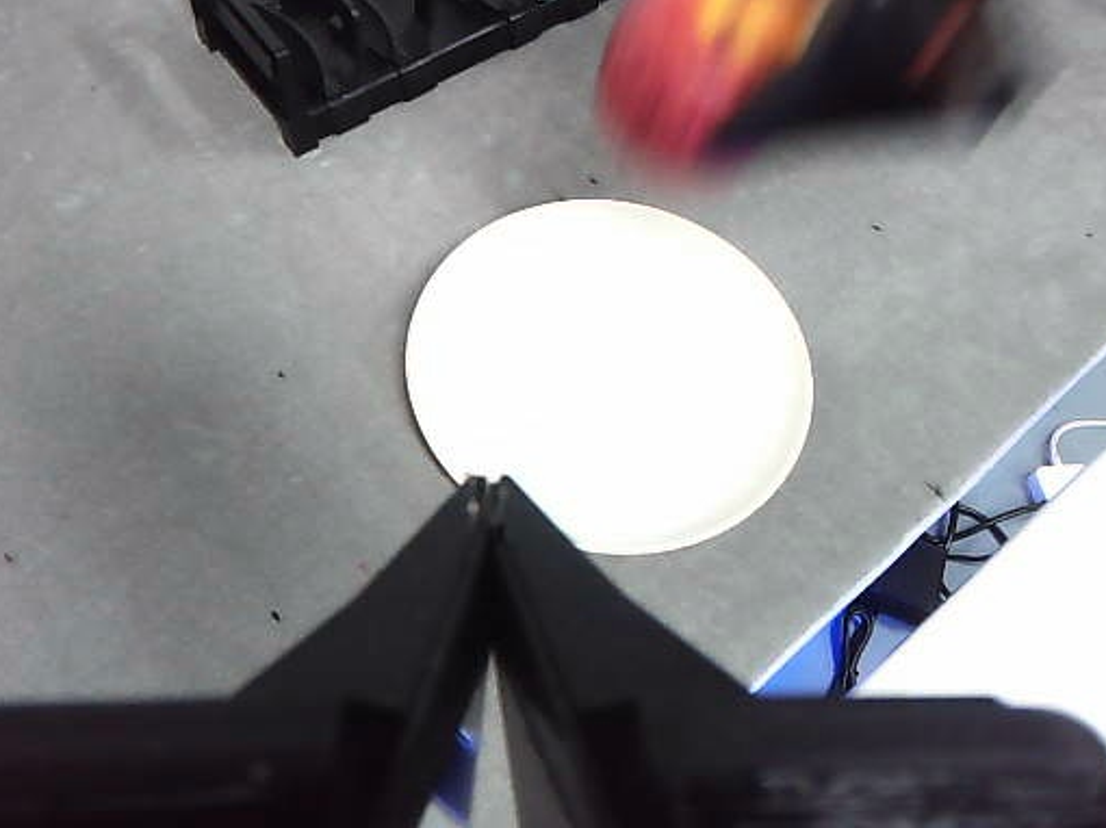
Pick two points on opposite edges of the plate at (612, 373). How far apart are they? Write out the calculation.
Physical size ≈ 20.7 cm
Edge pixels: (431, 275), (793, 469)
Size in pixels = √((793 - 431)² + (469 - 275)²) = 411 px
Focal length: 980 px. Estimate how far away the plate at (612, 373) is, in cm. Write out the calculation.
Depth = focal length × physical size / size in pixels = 980 × 20.7 / 411 = 49.4 cm
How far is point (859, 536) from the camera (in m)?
0.469
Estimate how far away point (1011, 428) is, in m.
0.504
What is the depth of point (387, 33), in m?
0.609
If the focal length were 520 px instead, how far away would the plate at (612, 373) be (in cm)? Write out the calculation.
Depth = focal length × physical size / size in pixels = 520 × 20.7 / 411 = 26.2 cm
